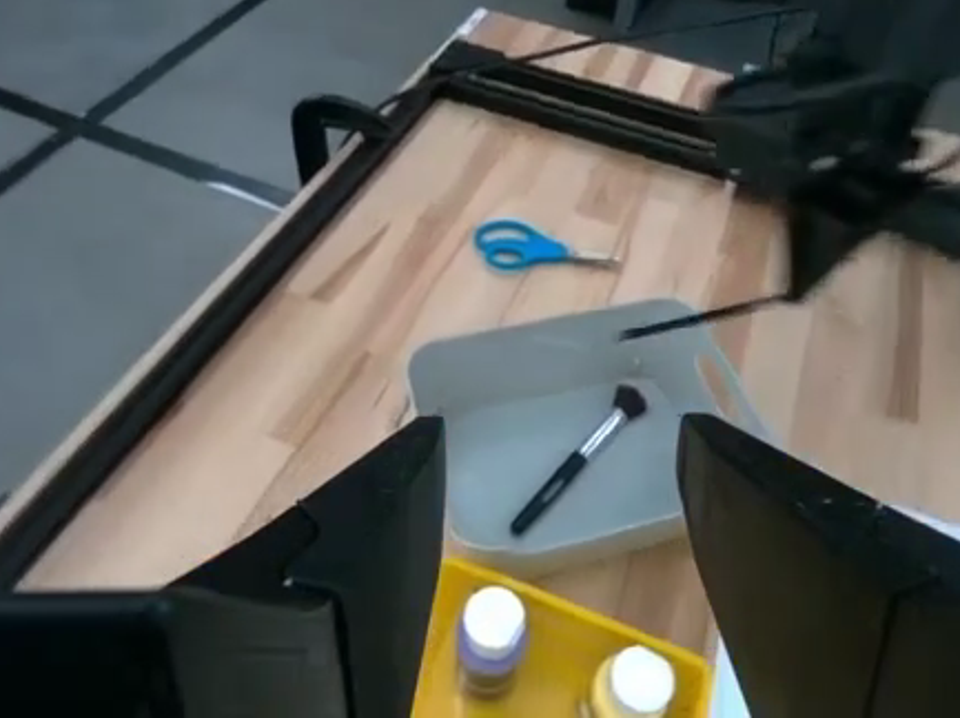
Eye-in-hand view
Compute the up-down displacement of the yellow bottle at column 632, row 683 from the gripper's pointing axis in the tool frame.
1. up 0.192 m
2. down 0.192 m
2

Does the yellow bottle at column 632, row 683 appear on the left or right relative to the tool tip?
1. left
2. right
2

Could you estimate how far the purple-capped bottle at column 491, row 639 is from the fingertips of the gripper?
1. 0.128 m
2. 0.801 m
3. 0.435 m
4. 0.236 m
4

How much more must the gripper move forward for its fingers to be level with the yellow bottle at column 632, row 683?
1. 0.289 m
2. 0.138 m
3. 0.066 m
2

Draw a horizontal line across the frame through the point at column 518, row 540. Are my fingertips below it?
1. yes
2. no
2

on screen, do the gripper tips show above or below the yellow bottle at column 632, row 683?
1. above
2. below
1

